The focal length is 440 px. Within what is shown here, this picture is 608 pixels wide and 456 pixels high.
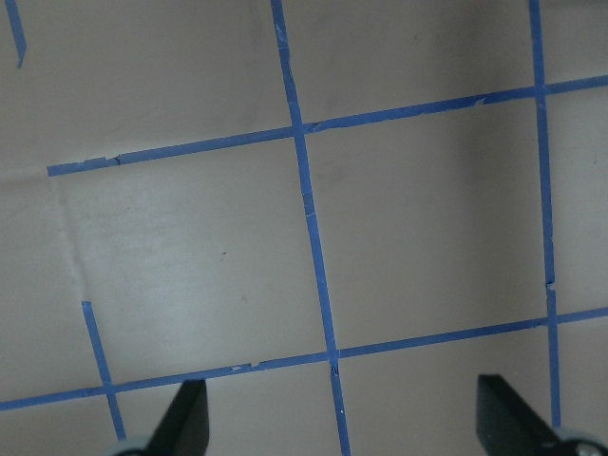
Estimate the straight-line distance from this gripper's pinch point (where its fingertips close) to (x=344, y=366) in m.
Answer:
0.332

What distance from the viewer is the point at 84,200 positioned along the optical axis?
0.440 m

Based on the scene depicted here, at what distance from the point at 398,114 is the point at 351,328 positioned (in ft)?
0.737

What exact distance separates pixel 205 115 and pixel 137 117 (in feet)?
0.215

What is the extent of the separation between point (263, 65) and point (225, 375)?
32.3 centimetres

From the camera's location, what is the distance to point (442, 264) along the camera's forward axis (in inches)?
18.03

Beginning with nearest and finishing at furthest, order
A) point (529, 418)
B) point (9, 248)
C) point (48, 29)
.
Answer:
point (529, 418), point (48, 29), point (9, 248)

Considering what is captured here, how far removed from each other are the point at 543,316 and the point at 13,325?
1.846 ft

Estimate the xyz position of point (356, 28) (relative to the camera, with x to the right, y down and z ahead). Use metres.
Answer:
(0.047, -0.187, 0.412)

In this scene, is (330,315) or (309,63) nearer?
(309,63)

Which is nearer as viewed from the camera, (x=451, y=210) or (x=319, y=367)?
(x=451, y=210)

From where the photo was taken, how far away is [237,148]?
17.00 inches

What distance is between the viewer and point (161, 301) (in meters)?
0.461

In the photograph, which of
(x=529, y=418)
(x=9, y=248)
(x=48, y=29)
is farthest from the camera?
(x=9, y=248)

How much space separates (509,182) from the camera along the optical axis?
44.2 cm

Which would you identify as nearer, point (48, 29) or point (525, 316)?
point (48, 29)

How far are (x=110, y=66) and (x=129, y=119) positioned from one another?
0.164 ft

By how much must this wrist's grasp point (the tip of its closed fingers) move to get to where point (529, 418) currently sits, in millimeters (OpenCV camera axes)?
(47, -8, -45)

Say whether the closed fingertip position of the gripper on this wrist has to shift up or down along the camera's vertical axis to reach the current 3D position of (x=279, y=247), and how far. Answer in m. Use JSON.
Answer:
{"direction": "up", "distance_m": 0.038}

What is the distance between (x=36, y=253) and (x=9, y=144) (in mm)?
110

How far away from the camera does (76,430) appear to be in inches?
19.27

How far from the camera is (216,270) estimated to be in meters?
0.455

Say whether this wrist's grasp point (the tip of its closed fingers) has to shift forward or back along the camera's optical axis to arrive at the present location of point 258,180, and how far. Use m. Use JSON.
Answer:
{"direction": "forward", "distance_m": 0.278}

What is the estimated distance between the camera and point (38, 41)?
41.0 cm

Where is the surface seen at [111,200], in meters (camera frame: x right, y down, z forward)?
(-0.194, -0.027, 0.440)

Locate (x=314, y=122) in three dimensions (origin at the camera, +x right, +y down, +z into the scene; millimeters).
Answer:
(9, -103, 428)

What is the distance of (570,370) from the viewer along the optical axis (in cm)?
48.4
